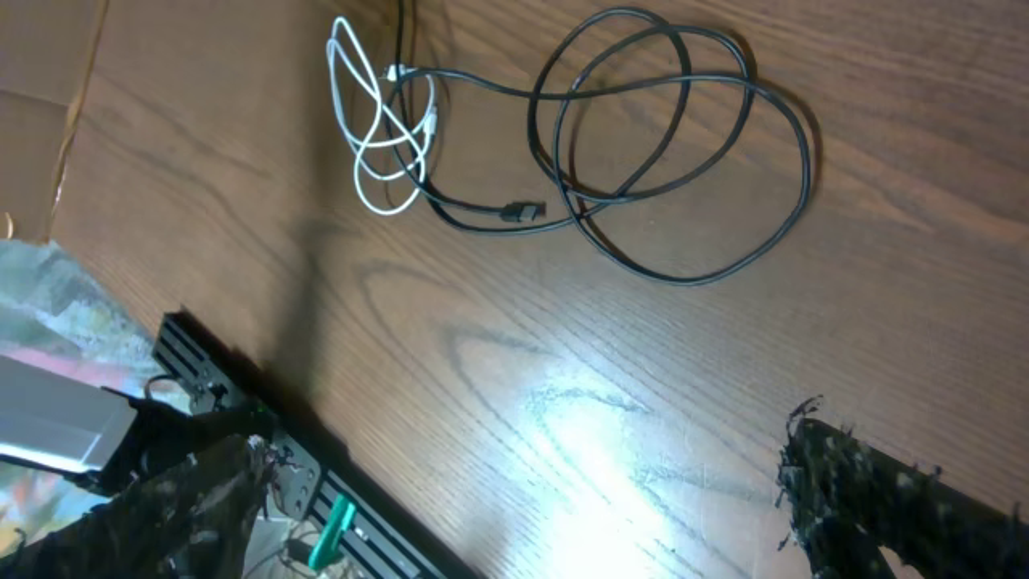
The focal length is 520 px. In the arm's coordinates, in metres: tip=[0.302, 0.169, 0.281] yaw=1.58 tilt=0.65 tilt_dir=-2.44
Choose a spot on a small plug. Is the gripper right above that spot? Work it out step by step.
Small plug: at (520, 211)
Going straight down, the gripper lands at: (698, 362)
Error right in the picture ≈ -0.132 m
Error up in the picture ≈ 0.114 m
Picture right, in the arm's axes = (cos(yaw), sin(yaw)) = (cos(1.58), sin(1.58)) = (-0.009, 1.000)
Picture up, in the arm's axes = (-sin(yaw), cos(yaw)) = (-1.000, -0.009)
Move = error right × picture right + error up × picture up = -0.132 × (-0.009, 1.000) + 0.114 × (-1.000, -0.009) = (-0.113, -0.133) m
Target = tip + move = (0.302, 0.169) + (-0.113, -0.133) = (0.189, 0.036) m
Length of the move = √((-0.113)² + (-0.133)²) = 0.175 m
Lined up (within 0.02 m)? 0.175 ≥ 0.02, so no
